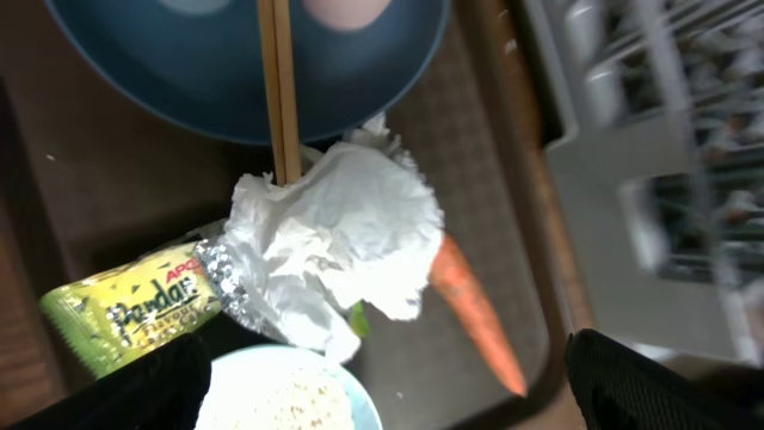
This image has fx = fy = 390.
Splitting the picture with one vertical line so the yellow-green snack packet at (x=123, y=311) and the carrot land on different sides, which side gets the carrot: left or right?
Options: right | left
right
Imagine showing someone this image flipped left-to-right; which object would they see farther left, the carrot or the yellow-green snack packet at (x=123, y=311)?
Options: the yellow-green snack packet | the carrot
the carrot
